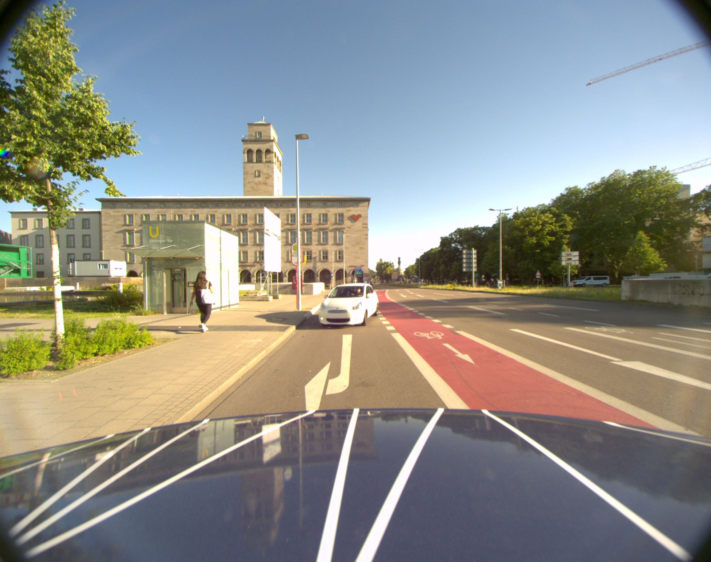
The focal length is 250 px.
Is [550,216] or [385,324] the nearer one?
[385,324]

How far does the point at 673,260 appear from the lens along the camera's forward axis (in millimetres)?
47948

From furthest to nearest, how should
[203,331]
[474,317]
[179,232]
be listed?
[179,232], [474,317], [203,331]

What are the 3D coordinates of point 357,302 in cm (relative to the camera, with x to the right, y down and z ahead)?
(2, 64, 868)

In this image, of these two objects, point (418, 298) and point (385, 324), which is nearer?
point (385, 324)

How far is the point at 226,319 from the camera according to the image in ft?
34.2

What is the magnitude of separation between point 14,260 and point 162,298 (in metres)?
62.0

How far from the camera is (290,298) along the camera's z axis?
22.9 metres

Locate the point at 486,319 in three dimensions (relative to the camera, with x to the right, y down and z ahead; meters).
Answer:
(5.21, 1.42, 10.02)

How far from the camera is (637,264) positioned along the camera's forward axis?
88.1 ft

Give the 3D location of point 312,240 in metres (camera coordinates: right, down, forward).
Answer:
(-9.93, -9.72, 55.92)

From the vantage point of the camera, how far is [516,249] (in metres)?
56.1

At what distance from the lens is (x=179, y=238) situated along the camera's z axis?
11.2 metres

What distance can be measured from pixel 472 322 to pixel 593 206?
73.6 metres

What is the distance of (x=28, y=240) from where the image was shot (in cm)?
5820

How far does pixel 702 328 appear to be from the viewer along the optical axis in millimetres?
7130

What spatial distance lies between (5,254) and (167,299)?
64277 mm

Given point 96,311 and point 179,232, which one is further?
point 96,311

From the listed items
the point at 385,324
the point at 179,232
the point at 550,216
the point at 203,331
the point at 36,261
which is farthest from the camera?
the point at 36,261

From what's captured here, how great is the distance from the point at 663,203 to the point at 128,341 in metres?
85.5

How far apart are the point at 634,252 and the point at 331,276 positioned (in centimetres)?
4857

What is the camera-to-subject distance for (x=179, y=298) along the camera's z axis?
11689mm

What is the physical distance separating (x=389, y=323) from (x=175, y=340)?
6836mm
